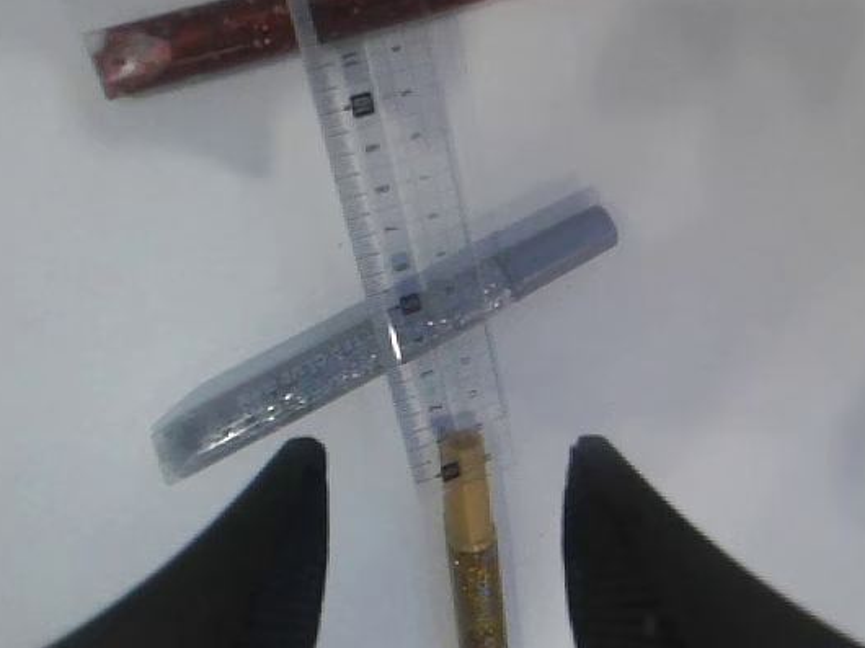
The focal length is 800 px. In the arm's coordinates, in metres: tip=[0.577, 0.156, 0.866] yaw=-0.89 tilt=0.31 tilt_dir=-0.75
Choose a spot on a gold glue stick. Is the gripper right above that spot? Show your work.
Gold glue stick: at (474, 572)
Going straight down, the gripper lands at: (330, 292)
Error right in the image ~ 0.037 m
Error up in the image ~ -0.085 m
Image right, in the arm's axes = (cos(yaw), sin(yaw)) = (cos(-0.89), sin(-0.89)) = (0.629, -0.777)
Image up, in the arm's axes = (-sin(yaw), cos(yaw)) = (0.777, 0.629)
Move = error right * image right + error up * image up = 0.037 * (0.629, -0.777) + (-0.085) * (0.777, 0.629) = (-0.043, -0.082) m
Goal = tip + move = (0.577, 0.156) + (-0.043, -0.082) = (0.534, 0.074) m
Distance to move = sqrt((-0.043)**2 + (-0.082)**2) = 0.093 m
Lined up (within 0.02 m)? 0.093 >= 0.02, so no
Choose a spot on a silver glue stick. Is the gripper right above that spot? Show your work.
Silver glue stick: at (384, 341)
Going straight down, the gripper lands at: (330, 292)
Error right in the image ~ 0.013 m
Error up in the image ~ -0.011 m
Image right, in the arm's axes = (cos(yaw), sin(yaw)) = (cos(-0.89), sin(-0.89)) = (0.629, -0.777)
Image up, in the arm's axes = (-sin(yaw), cos(yaw)) = (0.777, 0.629)
Move = error right * image right + error up * image up = 0.013 * (0.629, -0.777) + (-0.011) * (0.777, 0.629) = (0.000, -0.017) m
Goal = tip + move = (0.577, 0.156) + (0.000, -0.017) = (0.577, 0.139) m
Distance to move = sqrt(0.000**2 + (-0.017)**2) = 0.017 m
Lined up (within 0.02 m)? 0.017 < 0.02, so yes
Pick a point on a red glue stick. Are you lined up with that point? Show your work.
Red glue stick: at (368, 7)
Going straight down, the gripper lands at: (330, 292)
Error right in the image ~ 0.010 m
Error up in the image ~ 0.069 m
Image right, in the arm's axes = (cos(yaw), sin(yaw)) = (cos(-0.89), sin(-0.89)) = (0.629, -0.777)
Image up, in the arm's axes = (-sin(yaw), cos(yaw)) = (0.777, 0.629)
Move = error right * image right + error up * image up = 0.010 * (0.629, -0.777) + 0.069 * (0.777, 0.629) = (0.060, 0.036) m
Goal = tip + move = (0.577, 0.156) + (0.060, 0.036) = (0.637, 0.192) m
Distance to move = sqrt(0.060**2 + 0.036**2) = 0.070 m
Lined up (within 0.02 m)? 0.070 >= 0.02, so no
